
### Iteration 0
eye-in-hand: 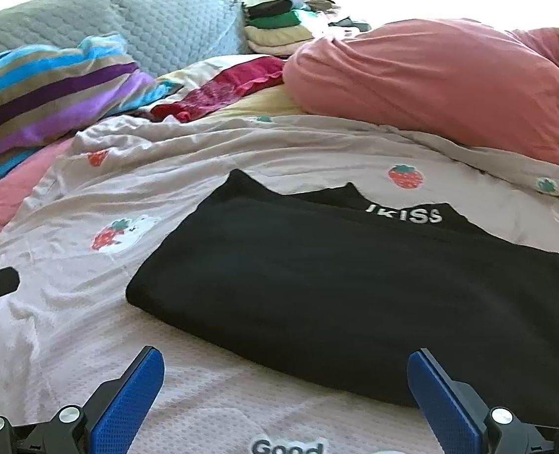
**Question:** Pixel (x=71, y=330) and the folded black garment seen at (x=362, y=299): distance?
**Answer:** 10 in

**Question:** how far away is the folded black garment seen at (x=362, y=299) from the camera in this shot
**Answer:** 9 in


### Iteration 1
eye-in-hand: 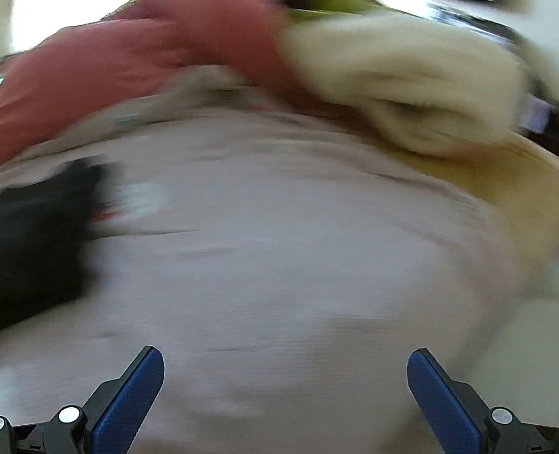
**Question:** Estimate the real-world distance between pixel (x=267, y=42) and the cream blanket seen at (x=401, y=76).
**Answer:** 9 in

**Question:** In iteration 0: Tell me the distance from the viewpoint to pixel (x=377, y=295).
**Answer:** 9 in

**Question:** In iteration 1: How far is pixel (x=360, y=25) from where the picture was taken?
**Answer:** 13 in

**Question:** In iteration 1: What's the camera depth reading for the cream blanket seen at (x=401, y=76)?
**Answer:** 13 in

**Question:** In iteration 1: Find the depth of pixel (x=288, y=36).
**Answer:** 15 in

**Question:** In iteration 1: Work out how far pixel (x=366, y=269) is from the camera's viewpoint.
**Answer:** 8 in

